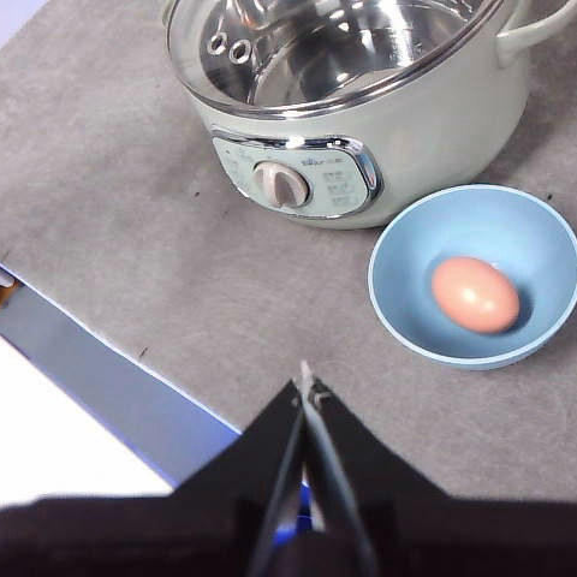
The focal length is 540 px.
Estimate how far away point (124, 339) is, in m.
0.448
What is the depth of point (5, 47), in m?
0.772
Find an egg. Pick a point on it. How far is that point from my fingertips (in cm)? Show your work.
Where the fingertips would meet: pixel (306, 391), depth ≈ 13.4 cm
Egg: pixel (473, 295), depth ≈ 33.1 cm
Ahead = object depth - fingertip depth = 33.1 - 13.4 = 19.7 cm
Right of the fingertips ≈ 10.1 cm
Down from the fingertips ≈ -2.1 cm
Distance = √(ahead² + right² + down²) = √(19.7² + 10.1² + (-2.1)²) = 22.2 cm
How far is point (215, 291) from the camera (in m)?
0.442
